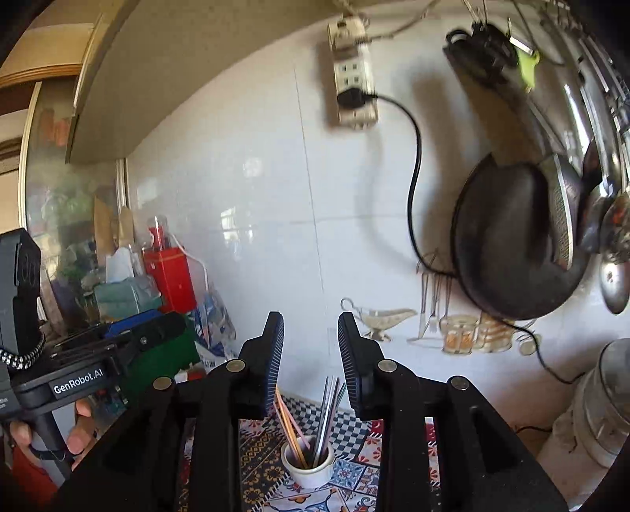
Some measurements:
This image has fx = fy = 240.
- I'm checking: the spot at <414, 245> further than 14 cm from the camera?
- yes
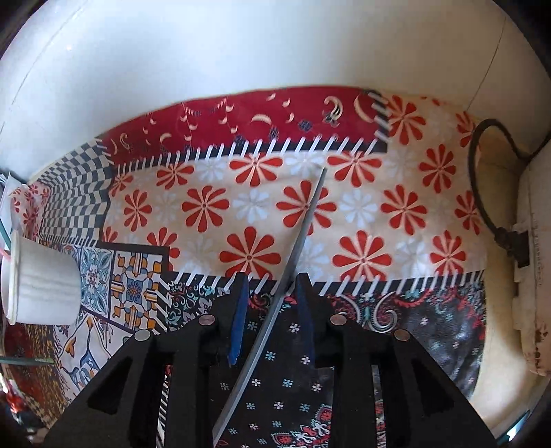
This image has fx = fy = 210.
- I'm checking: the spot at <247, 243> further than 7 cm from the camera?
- yes
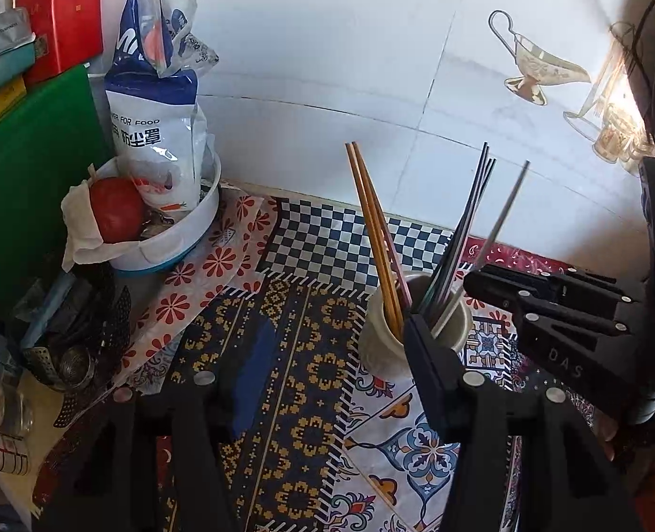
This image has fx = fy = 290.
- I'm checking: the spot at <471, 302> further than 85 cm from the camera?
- no
